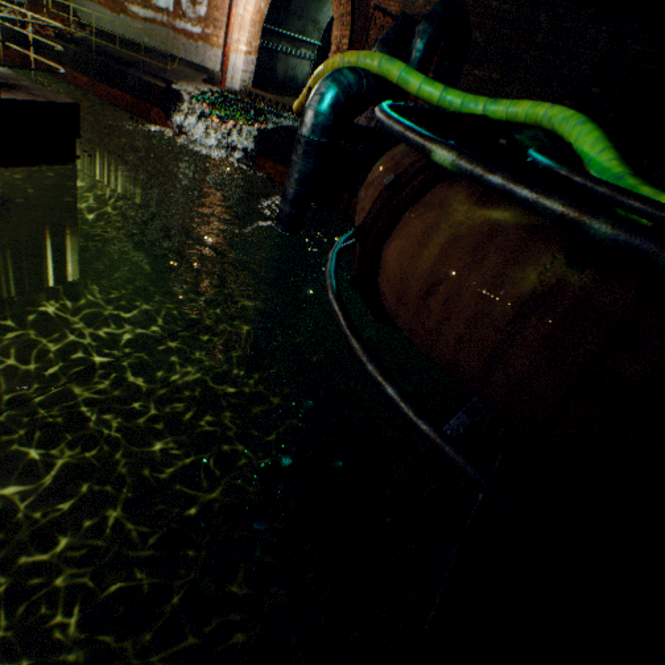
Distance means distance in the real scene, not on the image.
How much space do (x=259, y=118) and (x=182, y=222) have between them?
449 cm

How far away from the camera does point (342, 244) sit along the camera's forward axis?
3.45 metres

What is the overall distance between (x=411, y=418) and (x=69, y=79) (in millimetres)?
19291

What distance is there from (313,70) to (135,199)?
738 inches

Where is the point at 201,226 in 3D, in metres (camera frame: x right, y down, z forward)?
(-4.69, -3.79, 14.56)

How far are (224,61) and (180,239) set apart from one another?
6125 mm

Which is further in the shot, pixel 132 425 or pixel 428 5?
pixel 428 5

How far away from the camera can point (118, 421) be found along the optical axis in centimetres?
878

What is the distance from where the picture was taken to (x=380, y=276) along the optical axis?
7.66ft

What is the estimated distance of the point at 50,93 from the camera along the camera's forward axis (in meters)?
8.51

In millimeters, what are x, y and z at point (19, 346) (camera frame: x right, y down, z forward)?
(-6979, 296, 8862)

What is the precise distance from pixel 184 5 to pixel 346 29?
21.8ft

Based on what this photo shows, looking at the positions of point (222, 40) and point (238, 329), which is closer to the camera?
point (238, 329)

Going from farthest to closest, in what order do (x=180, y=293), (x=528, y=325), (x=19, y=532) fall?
(x=180, y=293), (x=19, y=532), (x=528, y=325)

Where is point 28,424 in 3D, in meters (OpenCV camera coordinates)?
(-6.00, 1.79, 7.90)

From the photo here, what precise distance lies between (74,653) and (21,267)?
776 centimetres

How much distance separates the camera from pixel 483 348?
1.79 m

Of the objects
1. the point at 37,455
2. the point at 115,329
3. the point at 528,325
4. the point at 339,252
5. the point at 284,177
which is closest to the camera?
the point at 528,325

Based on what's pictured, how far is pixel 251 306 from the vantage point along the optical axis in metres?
13.0

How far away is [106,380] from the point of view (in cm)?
938

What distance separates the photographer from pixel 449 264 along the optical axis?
1897 mm

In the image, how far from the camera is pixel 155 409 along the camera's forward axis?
9392mm

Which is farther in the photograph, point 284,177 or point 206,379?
point 284,177
